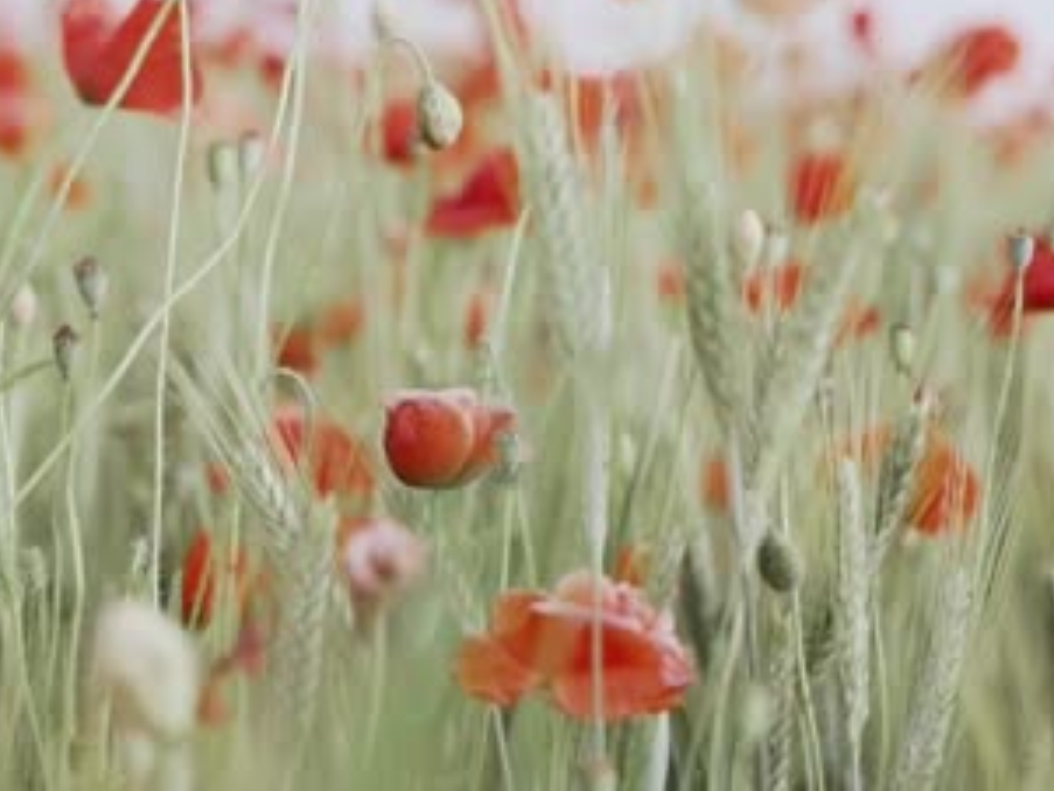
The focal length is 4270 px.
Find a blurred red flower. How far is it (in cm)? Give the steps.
Position in the image: (572, 652)
Edges: (460, 649), (691, 659)
Span in pixels = sqrt((691 - 460)^2 + (659 - 649)^2) = 231 px
True span: about 6.0 cm
Distance from the camera = focal length * true span / span in pixels = 4270 * 6.0 / 231 = 110.9 cm
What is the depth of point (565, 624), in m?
1.08
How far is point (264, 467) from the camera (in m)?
1.05
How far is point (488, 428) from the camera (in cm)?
119.5
